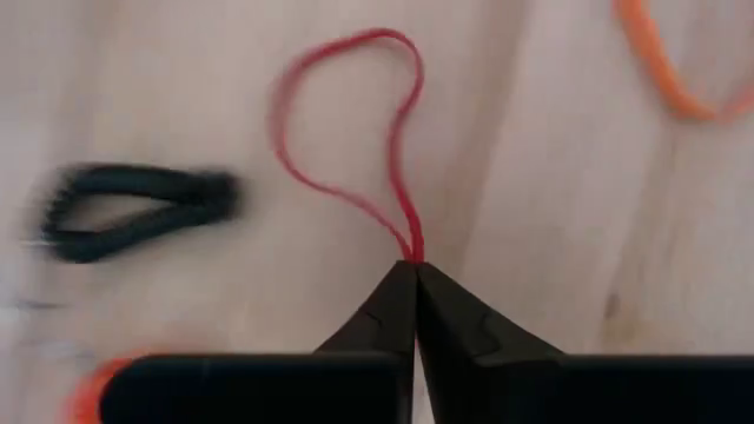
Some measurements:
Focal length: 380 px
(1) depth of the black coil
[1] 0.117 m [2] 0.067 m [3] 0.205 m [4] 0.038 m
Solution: 1
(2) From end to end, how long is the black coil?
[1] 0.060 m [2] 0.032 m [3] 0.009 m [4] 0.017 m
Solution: 1
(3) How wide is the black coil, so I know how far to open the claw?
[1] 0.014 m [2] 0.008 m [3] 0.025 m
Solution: 3
